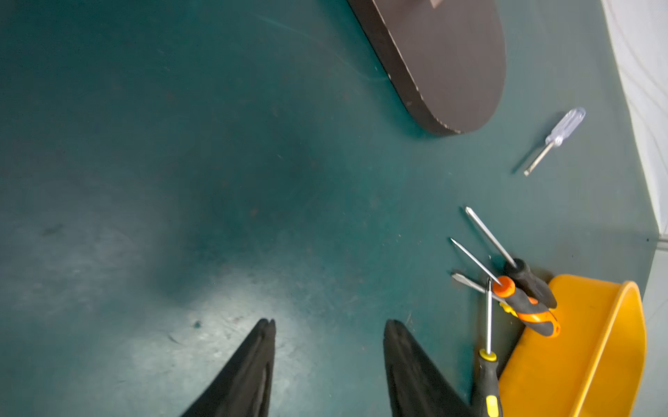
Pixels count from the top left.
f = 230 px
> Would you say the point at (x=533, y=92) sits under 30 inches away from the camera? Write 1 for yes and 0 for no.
1
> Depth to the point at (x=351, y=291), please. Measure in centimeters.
approximately 17.1 centimeters
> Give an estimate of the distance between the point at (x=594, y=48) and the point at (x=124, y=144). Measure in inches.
approximately 22.0 inches
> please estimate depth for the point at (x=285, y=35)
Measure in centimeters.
approximately 14.1 centimeters
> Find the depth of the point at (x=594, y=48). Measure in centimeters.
approximately 33.6 centimeters
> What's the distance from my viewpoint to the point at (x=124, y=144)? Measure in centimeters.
approximately 11.0 centimeters
